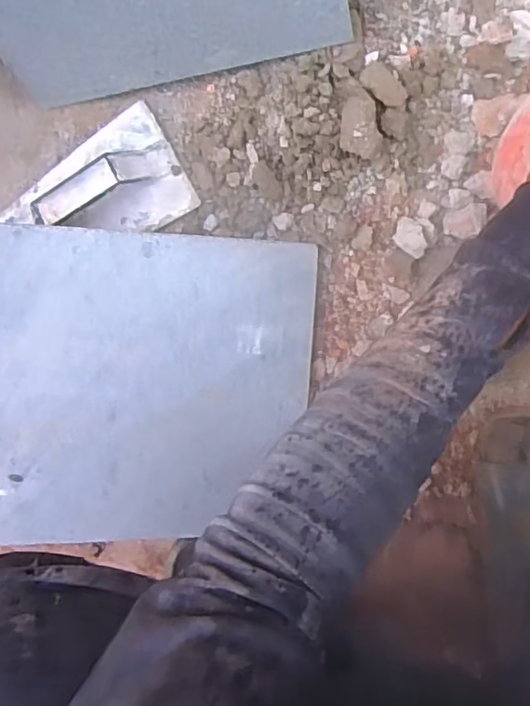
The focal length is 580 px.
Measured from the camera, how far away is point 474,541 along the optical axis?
57.1cm

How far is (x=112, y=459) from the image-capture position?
21.31 inches

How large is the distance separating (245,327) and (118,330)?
0.381ft

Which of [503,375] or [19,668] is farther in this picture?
[503,375]

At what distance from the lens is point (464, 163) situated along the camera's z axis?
495 mm

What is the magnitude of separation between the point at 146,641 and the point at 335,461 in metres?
0.113

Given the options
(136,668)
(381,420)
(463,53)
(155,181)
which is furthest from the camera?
(155,181)

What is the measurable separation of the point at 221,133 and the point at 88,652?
0.421 m

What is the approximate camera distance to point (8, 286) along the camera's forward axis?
0.503 meters

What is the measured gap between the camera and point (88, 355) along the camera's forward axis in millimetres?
526

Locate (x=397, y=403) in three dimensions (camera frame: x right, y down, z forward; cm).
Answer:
(6.5, 2.4, 28.6)

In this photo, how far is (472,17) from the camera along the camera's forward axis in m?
0.461

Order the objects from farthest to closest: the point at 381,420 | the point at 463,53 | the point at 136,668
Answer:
the point at 463,53 → the point at 381,420 → the point at 136,668

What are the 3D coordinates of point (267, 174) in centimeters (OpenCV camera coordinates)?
(0.2, -16.6, 52.9)

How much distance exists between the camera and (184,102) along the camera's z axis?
1.752ft

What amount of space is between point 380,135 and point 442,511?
1.202ft

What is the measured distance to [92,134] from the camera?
0.547 m

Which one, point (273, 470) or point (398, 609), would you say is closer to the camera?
point (273, 470)

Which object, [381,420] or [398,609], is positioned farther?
[398,609]

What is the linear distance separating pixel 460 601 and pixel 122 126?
1.825 ft

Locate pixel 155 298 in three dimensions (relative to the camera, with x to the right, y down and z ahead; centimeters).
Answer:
(-9.9, -5.0, 52.9)

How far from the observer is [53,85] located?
1.724 ft

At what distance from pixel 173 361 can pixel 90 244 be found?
0.420ft
